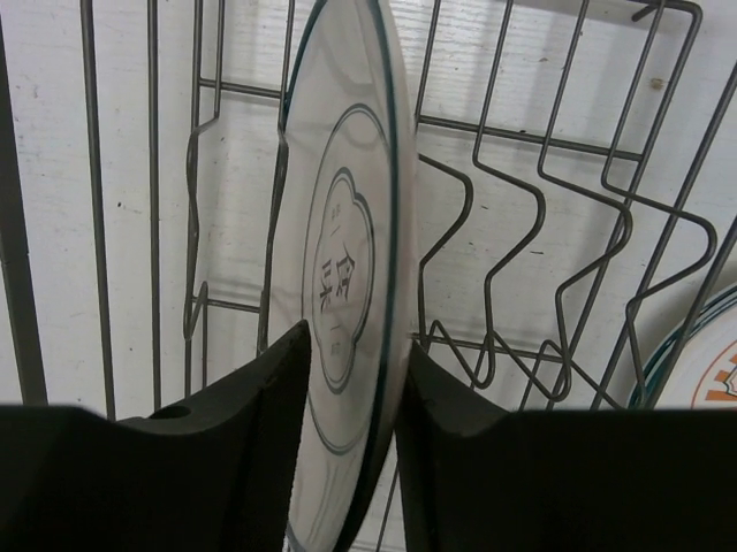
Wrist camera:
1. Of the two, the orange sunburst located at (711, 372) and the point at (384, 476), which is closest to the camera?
the orange sunburst located at (711, 372)
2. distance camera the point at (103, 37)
21.9 cm
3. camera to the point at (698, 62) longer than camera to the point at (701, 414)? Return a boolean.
true
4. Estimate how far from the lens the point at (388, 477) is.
31.0 cm
